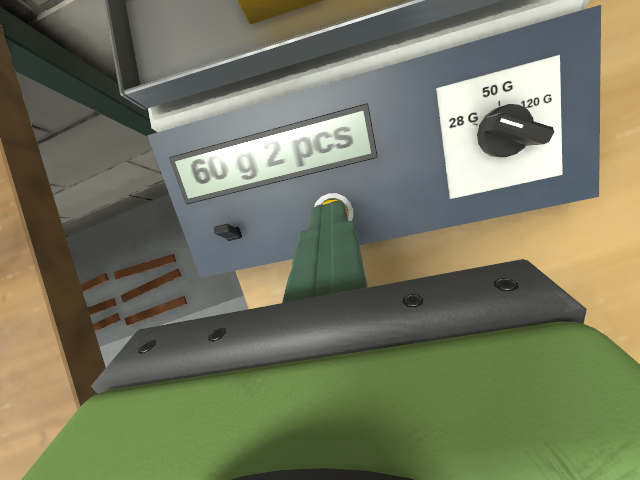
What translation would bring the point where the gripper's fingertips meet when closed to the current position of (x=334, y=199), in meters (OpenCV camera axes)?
(0.003, -0.016, 0.015)

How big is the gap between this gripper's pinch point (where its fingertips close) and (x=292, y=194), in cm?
4.3

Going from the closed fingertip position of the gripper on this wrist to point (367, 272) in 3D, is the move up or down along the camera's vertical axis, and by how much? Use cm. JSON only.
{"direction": "down", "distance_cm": 4.1}

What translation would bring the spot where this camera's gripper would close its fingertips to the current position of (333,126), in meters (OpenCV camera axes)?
(0.002, -0.064, 0.007)

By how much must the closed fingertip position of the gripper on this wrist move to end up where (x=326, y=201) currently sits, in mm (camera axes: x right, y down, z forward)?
(-3, -14, 14)

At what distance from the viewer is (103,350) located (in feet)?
4.174

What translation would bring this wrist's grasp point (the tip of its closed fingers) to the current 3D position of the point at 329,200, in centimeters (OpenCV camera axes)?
(-0.1, -1.5, 1.4)

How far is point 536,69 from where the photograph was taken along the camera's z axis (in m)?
0.175

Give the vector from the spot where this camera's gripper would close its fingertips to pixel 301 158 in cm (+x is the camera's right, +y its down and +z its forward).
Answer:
(-2.0, -4.5, 1.5)

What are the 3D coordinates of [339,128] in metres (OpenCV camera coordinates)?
(0.013, -0.076, 0.193)

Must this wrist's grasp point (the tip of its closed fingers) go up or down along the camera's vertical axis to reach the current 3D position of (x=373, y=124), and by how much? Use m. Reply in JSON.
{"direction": "up", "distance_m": 0.066}

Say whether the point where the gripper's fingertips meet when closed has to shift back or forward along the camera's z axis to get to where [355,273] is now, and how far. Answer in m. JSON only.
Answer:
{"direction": "back", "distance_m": 0.084}

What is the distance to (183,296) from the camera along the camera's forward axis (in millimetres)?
1004

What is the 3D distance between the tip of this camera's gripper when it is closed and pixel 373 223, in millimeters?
42

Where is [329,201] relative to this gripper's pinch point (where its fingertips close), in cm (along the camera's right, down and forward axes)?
(-0.1, -1.4, 1.3)

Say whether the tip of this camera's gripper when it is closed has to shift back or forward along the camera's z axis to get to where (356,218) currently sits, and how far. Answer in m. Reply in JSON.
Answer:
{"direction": "forward", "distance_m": 0.026}

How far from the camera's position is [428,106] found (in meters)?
0.187
